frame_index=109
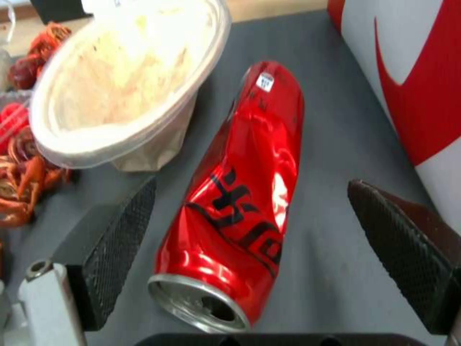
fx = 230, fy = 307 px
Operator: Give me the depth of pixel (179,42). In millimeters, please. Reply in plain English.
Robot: Close to 258 mm.
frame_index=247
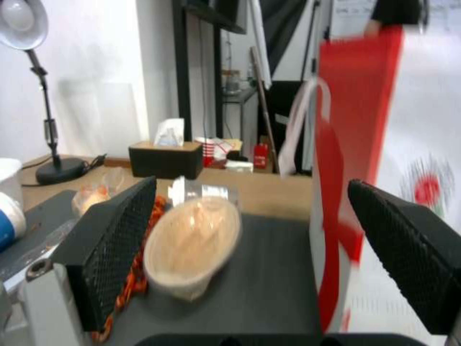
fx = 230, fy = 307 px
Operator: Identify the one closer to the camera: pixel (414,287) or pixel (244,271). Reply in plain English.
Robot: That would be pixel (414,287).
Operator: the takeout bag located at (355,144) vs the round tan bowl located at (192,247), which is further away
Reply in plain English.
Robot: I think the round tan bowl.
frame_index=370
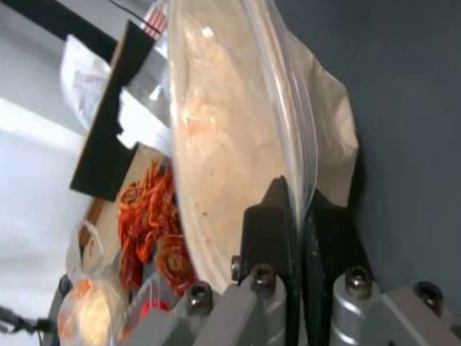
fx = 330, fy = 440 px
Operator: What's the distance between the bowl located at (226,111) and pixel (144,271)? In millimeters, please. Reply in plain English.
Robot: Roughly 253 mm.
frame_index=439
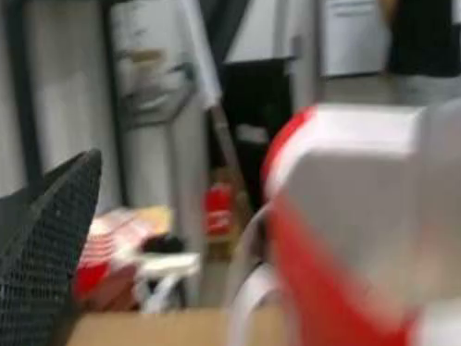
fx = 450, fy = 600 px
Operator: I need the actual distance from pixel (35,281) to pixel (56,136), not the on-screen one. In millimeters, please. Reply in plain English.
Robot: They're about 1024 mm apart.
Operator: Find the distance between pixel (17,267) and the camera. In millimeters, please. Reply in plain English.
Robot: Roughly 84 mm.
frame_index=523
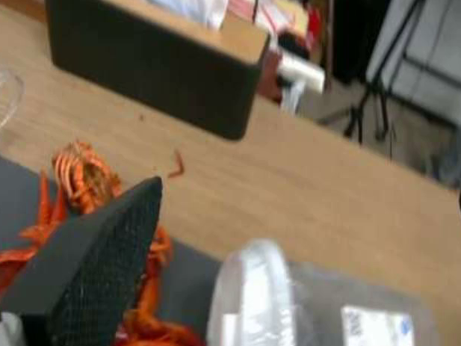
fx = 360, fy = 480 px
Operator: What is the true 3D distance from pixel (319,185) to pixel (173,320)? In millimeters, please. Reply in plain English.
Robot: Best guess: 212 mm.
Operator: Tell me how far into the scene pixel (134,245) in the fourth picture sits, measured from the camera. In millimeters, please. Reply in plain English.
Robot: Roughly 1267 mm from the viewpoint.
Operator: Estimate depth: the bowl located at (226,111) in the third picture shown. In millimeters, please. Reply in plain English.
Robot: Its depth is about 180 mm.
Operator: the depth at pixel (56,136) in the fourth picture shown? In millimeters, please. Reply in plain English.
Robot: The depth is 1045 mm.
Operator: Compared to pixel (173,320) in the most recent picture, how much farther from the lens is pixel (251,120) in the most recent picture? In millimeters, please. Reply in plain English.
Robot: About 195 mm further away.
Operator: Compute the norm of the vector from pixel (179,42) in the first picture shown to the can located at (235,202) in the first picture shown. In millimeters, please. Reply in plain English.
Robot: I'd say 188 mm.
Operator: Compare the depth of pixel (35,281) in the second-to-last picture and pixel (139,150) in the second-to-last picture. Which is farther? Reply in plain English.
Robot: That would be pixel (139,150) in the second-to-last picture.
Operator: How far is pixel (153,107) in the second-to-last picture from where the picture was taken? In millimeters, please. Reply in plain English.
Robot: It's 1876 mm away.
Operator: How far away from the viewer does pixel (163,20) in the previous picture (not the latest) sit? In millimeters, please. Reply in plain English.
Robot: Pixel (163,20) in the previous picture (not the latest) sits about 2583 mm away.
